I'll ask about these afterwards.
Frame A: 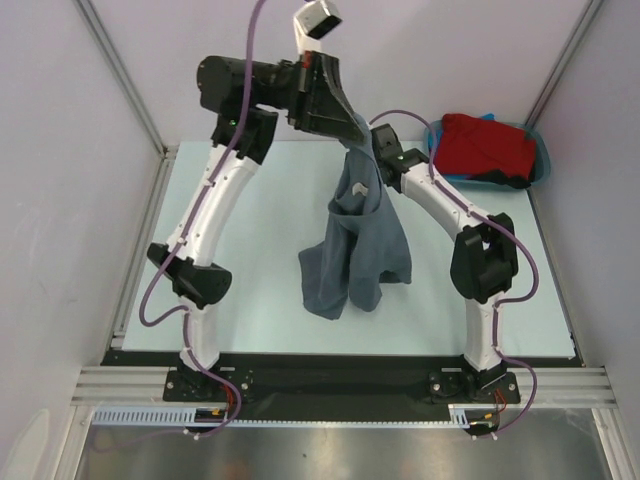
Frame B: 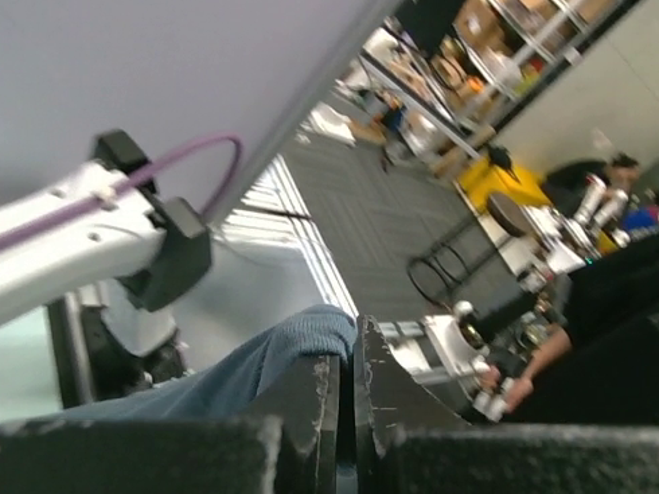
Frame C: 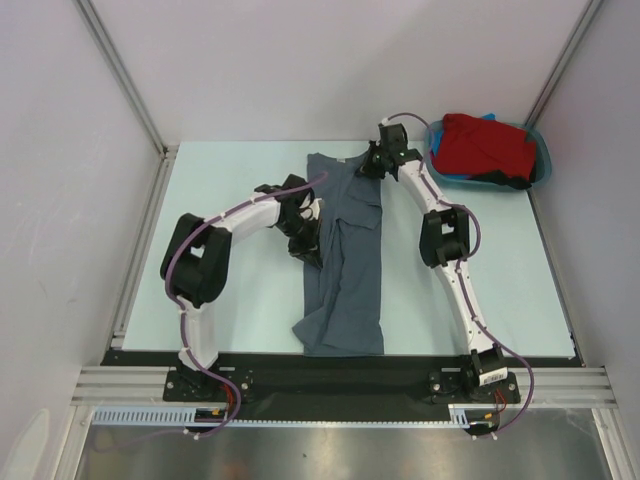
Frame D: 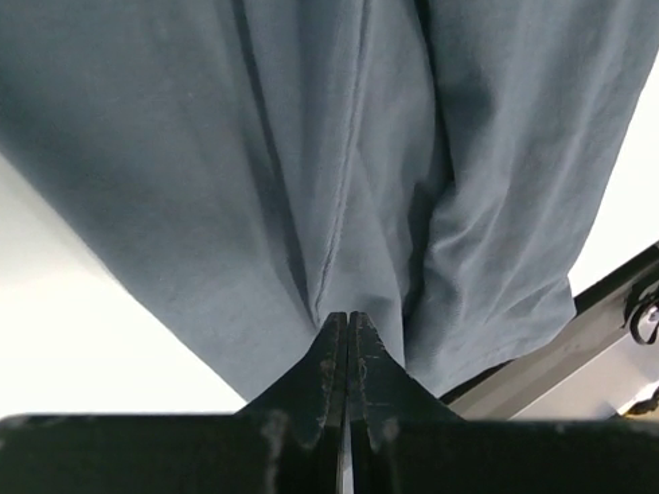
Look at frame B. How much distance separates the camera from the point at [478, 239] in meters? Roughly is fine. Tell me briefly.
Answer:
Maybe 4.0 metres.
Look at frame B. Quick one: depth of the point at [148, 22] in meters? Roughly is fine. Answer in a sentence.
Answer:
I'd say 0.7 metres.
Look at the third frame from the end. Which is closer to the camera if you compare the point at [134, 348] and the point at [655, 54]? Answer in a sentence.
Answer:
The point at [134, 348] sits closer.
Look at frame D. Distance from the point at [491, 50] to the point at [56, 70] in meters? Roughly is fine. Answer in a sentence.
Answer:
That's roughly 0.1 metres.
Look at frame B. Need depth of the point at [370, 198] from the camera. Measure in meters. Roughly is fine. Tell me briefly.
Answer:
Depth: 3.6 metres.
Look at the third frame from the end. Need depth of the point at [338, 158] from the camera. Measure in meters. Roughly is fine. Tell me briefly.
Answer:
Approximately 3.7 metres.
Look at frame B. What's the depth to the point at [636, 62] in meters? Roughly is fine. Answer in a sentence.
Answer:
The camera is 3.9 metres from the point at [636, 62].
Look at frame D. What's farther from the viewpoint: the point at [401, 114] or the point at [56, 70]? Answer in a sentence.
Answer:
I'd go with the point at [401, 114].
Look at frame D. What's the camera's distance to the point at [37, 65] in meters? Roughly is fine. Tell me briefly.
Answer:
Looks like 0.1 metres.
